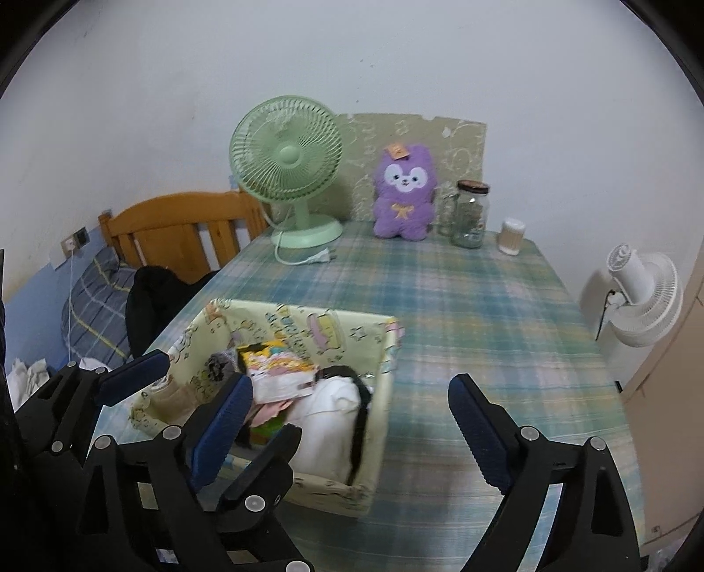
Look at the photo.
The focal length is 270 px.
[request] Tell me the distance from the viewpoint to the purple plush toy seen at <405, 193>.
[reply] around 54.6 cm
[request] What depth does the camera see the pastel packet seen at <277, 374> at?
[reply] around 20.3 cm
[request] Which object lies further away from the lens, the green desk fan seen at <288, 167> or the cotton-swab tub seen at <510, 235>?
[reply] the cotton-swab tub
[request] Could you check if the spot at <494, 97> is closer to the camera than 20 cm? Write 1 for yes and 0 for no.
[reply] 0
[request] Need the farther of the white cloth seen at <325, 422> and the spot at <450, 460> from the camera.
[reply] the spot at <450, 460>
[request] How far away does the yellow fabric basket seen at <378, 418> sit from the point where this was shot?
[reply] around 16.5 cm
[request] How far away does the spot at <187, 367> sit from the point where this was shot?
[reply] around 22.1 cm
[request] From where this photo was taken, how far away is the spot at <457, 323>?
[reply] around 37.4 cm
